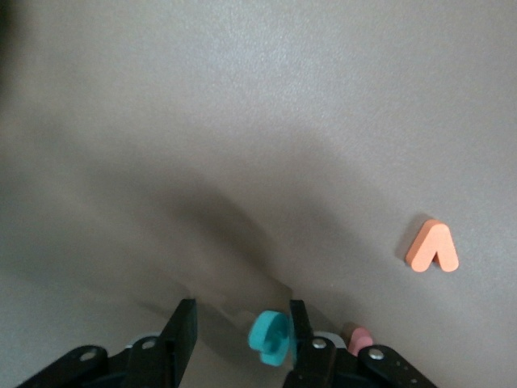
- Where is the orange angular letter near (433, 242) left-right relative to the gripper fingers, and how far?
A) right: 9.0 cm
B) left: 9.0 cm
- A)
